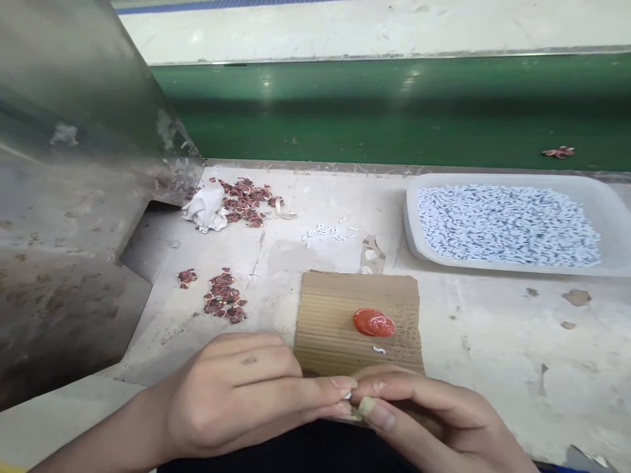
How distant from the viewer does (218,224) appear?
0.28 meters

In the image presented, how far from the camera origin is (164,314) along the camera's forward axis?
231 mm

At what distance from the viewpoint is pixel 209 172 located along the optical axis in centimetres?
33.0

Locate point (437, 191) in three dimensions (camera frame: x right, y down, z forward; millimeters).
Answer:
(151, -77, 315)

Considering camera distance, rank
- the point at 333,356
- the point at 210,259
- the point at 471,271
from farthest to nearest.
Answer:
1. the point at 471,271
2. the point at 210,259
3. the point at 333,356

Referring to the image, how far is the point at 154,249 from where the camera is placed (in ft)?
0.87

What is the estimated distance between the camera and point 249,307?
252 millimetres

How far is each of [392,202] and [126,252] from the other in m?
0.41

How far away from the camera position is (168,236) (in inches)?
10.88

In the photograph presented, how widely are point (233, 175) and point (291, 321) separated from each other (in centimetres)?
30.5

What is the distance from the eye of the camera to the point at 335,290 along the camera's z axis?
0.28 m

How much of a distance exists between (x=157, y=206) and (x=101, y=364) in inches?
11.01

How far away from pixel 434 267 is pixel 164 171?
1.259 ft

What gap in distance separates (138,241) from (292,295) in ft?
0.84

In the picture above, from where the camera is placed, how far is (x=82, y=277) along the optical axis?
0.14 metres

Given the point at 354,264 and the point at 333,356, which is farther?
the point at 354,264

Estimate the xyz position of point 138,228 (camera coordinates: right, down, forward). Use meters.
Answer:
(-0.279, -0.018, 0.277)

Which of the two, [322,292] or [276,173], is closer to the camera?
[322,292]

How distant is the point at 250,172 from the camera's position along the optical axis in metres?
0.34

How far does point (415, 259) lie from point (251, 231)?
22.7cm

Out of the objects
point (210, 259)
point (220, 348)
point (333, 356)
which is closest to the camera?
point (220, 348)

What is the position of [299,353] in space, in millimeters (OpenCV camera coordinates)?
(-19, 179, 239)

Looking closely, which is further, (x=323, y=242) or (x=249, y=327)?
(x=323, y=242)
